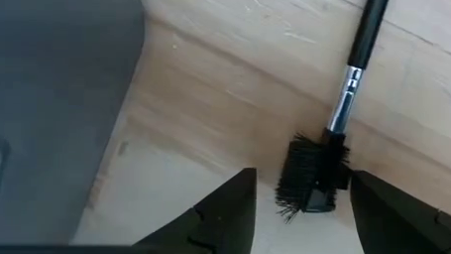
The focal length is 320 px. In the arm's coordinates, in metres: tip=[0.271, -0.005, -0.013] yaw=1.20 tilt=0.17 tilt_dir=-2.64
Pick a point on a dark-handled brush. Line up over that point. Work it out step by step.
Dark-handled brush: at (339, 130)
Spot straight below the gripper: (305, 181)
Error right in the picture: about 0.010 m
Error up in the picture: about 0.018 m
Picture right, in the arm's axes = (cos(yaw), sin(yaw)) = (cos(1.20), sin(1.20)) = (0.362, 0.932)
Picture up, in the arm's axes = (-sin(yaw), cos(yaw)) = (-0.932, 0.362)
Move = error right * picture right + error up * picture up = 0.010 * (0.362, 0.932) + 0.018 * (-0.932, 0.362) = (-0.013, 0.016) m
New position = tip + move = (0.271, -0.005) + (-0.013, 0.016) = (0.258, 0.011) m
Length of the move = sqrt((-0.013)^2 + 0.016^2) = 0.021 m
Lined up before moving (within 0.02 m)? 0.021 >= 0.02, so no
